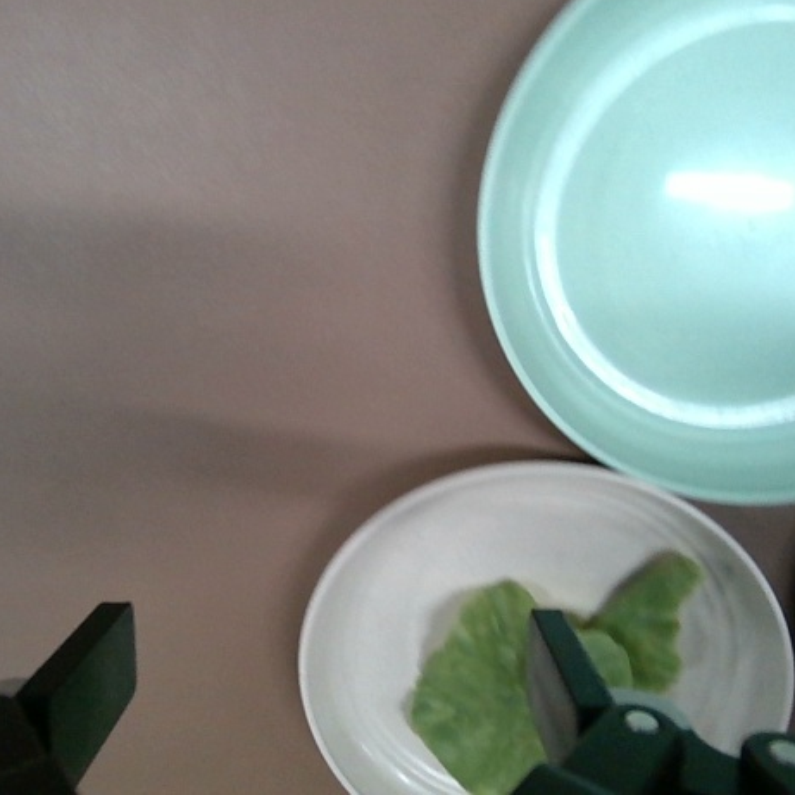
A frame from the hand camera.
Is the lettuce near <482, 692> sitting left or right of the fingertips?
Right
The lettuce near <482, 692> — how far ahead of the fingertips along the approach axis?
121 millimeters
